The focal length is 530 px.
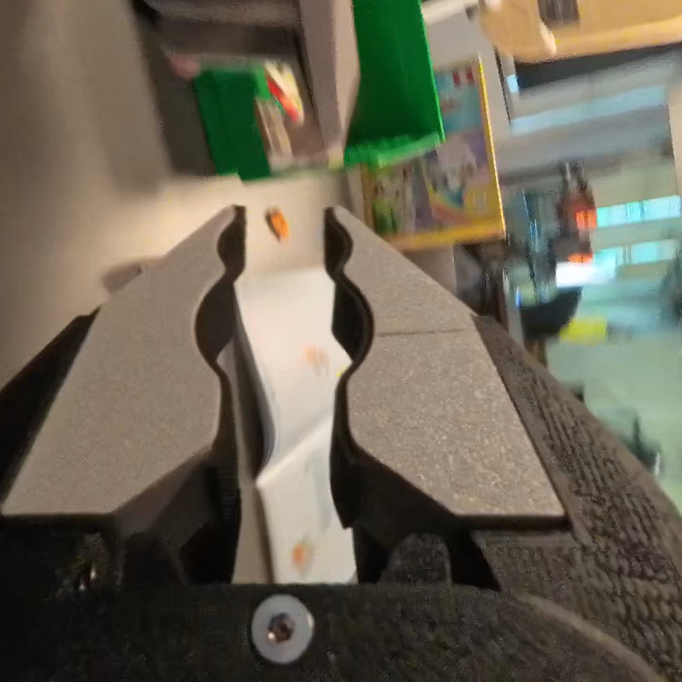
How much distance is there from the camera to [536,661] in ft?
0.18

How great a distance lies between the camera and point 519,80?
216.7cm

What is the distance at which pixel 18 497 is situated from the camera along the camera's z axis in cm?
6.6

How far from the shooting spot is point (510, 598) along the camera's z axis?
0.197 ft

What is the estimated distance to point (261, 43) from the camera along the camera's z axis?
164 mm

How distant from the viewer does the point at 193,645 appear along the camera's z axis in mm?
53

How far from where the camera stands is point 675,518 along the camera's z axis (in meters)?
0.07

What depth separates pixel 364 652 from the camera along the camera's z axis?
0.05 metres

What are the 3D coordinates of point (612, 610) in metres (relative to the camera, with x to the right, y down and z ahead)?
(0.027, 0.026, 0.063)

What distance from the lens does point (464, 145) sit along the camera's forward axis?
0.55 m
